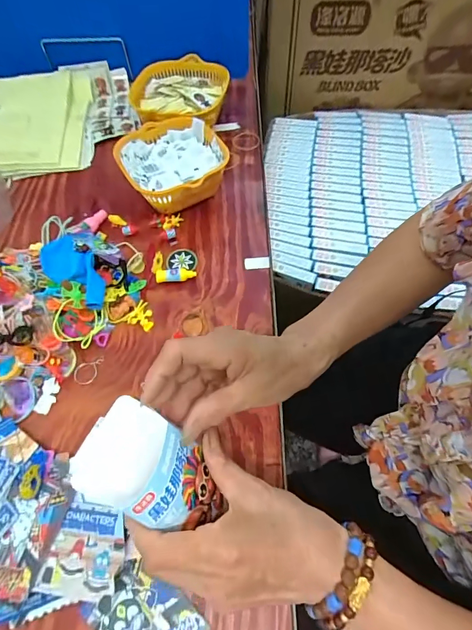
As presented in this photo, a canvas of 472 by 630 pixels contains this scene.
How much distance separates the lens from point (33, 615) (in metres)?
0.278

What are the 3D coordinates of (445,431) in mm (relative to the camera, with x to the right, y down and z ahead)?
(163, 91, 277)

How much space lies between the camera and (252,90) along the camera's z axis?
69.1 cm

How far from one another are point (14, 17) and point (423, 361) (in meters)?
0.758

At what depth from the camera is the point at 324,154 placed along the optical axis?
706mm

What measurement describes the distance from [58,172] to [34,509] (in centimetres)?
47.0

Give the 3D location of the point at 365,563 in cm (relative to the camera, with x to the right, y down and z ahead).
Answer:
(8.1, 15.4, 22.1)

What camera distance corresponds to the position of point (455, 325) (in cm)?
28.0

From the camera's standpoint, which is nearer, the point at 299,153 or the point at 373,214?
the point at 373,214

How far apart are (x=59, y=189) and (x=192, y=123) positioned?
0.731ft

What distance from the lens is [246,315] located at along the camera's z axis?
16.31 inches

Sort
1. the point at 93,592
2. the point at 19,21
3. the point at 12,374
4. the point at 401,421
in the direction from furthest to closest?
1. the point at 19,21
2. the point at 12,374
3. the point at 401,421
4. the point at 93,592

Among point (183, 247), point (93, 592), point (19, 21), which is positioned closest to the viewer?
point (93, 592)

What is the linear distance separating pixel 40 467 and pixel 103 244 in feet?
0.896

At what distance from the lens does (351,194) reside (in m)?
0.652

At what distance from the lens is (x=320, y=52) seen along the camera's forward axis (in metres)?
0.707

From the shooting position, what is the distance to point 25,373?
0.386m

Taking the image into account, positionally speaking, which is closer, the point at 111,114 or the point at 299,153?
the point at 111,114

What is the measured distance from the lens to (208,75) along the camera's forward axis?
596 mm

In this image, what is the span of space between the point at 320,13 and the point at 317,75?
105mm

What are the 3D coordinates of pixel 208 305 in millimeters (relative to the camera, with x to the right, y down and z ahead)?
(-33, -11, 425)

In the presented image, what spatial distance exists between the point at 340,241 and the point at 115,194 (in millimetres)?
360
